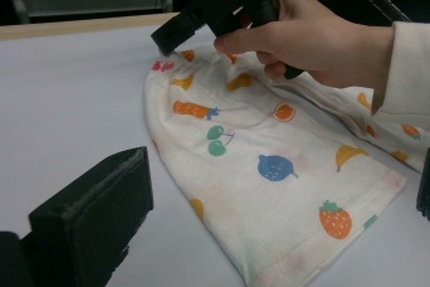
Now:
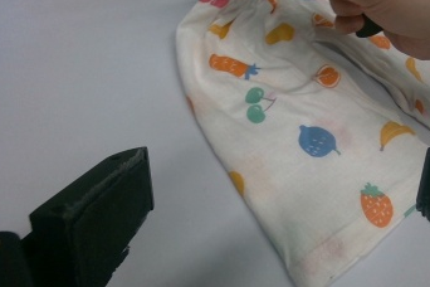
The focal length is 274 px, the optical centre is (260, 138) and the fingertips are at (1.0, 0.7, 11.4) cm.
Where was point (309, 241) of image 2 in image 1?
[268, 257]
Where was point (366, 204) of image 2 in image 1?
[325, 219]
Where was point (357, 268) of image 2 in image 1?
[319, 280]
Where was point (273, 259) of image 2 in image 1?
[232, 277]
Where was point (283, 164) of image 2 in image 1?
[242, 189]
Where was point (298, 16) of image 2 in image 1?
[255, 67]
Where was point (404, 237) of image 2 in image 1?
[365, 247]
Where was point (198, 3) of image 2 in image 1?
[151, 70]
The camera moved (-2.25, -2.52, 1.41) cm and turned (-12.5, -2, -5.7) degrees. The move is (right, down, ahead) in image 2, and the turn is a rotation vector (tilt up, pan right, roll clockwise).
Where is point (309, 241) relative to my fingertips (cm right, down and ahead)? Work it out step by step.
In image 1: (268, 257)
Lens distortion: small
Without the rotation = (268, 257) rotated by (12.5, 2, 5.7) degrees = (269, 192)
Disparity in y = 192 - 241 = -49 px
Pixels from centre = 192 - 138 = 54 px
Depth = (focal length × move down - pixels from centre × move ahead) / disparity = (274 × (-2.52) - 54 × 1.41) / (-49) = (-690.48 - 76.14) / (-49) = -766.62 / (-49) = 15.6 cm
Right of the camera = (x - centre x) × depth / focal length = (309 - 260) × 15.6 / 274 = 2.8 cm
Down from the camera = (y - centre y) × depth / focal length = (241 - 138) × 15.6 / 274 = 5.9 cm
From the fingertips = (right, down, depth) - fingertips = (2.8, 5.9, 15.6) - (1.0, 0.7, 11.4) = (1.8, 5.2, 4.2) cm
Between the fingers? no
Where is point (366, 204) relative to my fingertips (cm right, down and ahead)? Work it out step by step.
In image 1: (325, 219)
Lens distortion: small
Without the rotation = (325, 219) rotated by (12.5, 2, 5.7) degrees = (327, 164)
Disparity in y = 164 - 204 = -40 px
Pixels from centre = 164 - 138 = 26 px
Depth = (focal length × move down - pixels from centre × move ahead) / disparity = (274 × (-2.52) - 26 × 1.41) / (-40) = (-690.48 - 36.66) / (-40) = -727.14 / (-40) = 18.2 cm
Right of the camera = (x - centre x) × depth / focal length = (366 - 260) × 18.2 / 274 = 7.0 cm
Down from the camera = (y - centre y) × depth / focal length = (204 - 138) × 18.2 / 274 = 4.4 cm
From the fingertips = (right, down, depth) - fingertips = (7.0, 4.4, 18.2) - (1.0, 0.7, 11.4) = (6.0, 3.7, 6.8) cm
Between the fingers? no
